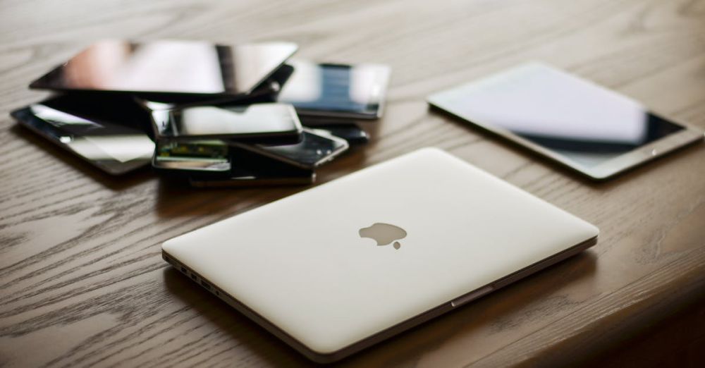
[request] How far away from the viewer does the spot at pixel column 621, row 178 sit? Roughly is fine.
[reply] 1164 millimetres
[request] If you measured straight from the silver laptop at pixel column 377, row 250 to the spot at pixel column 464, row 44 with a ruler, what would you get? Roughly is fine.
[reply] 497 millimetres
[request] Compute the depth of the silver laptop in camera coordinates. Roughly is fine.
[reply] 1003 millimetres
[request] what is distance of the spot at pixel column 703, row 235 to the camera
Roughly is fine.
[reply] 1086 millimetres
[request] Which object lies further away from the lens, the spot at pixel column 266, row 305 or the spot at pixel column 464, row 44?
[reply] the spot at pixel column 464, row 44
